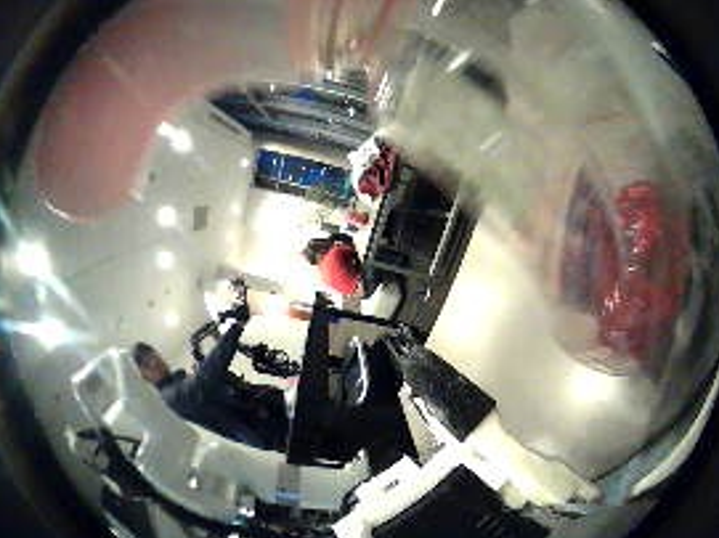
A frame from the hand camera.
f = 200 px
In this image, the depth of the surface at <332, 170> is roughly 6.2 m.
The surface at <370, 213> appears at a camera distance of 1.5 m.
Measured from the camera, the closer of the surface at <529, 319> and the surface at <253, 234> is the surface at <529, 319>.
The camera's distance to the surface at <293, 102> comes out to 3.4 m.
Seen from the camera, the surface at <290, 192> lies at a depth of 6.3 m.
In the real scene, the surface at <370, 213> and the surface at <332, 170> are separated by 5.6 m, point to point.
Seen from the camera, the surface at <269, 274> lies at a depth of 6.5 m.
